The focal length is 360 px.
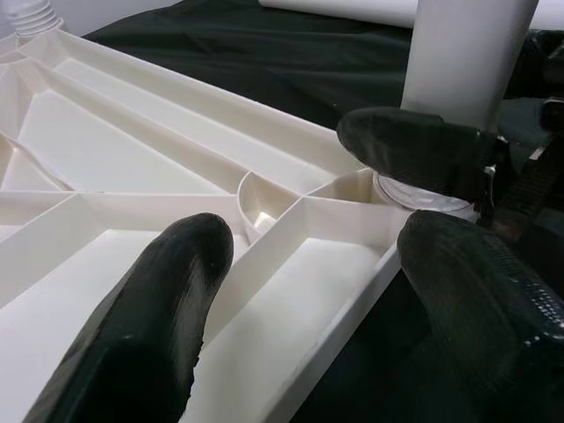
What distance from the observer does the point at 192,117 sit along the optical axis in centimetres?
28.4

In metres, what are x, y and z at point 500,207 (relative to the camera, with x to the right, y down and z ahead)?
(0.079, -0.001, 0.132)

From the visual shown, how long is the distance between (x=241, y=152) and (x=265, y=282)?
0.340 ft

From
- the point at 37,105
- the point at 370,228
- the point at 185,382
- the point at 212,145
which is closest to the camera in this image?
the point at 185,382

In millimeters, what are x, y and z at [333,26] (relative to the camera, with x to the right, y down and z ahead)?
(49, -199, 385)

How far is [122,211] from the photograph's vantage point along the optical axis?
0.205 meters

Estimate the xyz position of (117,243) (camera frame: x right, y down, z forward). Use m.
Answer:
(-0.099, 0.019, 0.208)

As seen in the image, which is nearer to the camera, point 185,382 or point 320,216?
point 185,382

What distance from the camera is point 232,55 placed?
14.70 inches

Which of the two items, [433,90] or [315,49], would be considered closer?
[433,90]

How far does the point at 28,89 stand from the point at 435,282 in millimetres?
393

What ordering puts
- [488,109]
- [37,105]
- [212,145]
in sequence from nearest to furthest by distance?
[488,109]
[212,145]
[37,105]

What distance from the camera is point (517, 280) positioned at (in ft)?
0.207

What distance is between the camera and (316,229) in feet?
0.641

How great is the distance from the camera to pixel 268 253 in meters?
0.177

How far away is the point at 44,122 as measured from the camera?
31.2 cm

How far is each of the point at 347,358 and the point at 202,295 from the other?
0.101 metres

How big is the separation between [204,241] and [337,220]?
11.5 centimetres

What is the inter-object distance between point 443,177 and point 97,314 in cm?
12.5

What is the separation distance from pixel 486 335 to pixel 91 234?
0.211 meters

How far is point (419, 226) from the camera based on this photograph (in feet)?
0.302

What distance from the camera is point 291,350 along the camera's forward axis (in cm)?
16.0

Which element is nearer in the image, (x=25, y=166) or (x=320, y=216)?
(x=320, y=216)
